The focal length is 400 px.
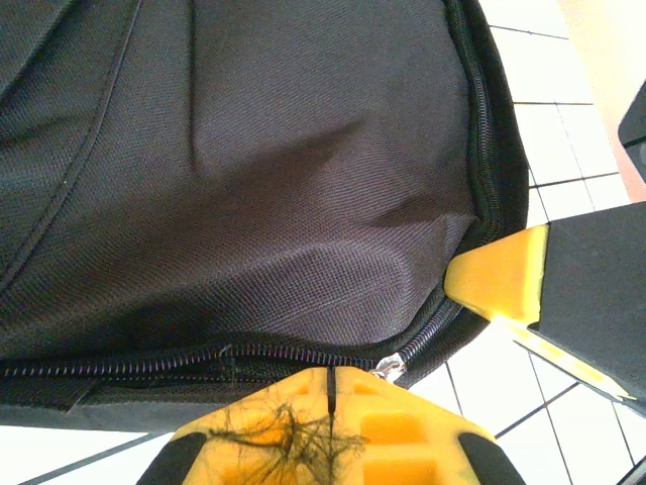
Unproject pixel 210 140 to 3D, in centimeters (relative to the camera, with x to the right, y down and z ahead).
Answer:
(-5.0, -4.7, 18.0)

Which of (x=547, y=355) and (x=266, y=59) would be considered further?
(x=266, y=59)

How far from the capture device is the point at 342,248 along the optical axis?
15.2 centimetres

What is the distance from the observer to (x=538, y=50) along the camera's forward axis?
507mm

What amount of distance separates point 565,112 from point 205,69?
0.489 m

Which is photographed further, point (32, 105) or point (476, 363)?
point (476, 363)

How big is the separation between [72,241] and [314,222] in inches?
3.48

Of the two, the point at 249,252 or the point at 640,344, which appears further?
the point at 249,252

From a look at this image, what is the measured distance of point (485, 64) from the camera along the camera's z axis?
24.0cm

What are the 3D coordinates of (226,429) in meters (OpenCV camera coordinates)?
(-0.016, 0.031, 0.066)

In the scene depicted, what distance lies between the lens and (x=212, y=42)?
0.192m

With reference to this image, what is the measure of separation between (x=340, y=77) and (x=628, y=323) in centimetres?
16.9

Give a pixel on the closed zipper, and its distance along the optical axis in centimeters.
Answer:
(151, 359), 12.2 centimeters

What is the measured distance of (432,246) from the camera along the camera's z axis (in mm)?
169

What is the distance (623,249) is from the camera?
0.384ft

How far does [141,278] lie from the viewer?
5.30 inches

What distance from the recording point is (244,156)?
18.2cm

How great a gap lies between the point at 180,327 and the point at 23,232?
0.209 ft
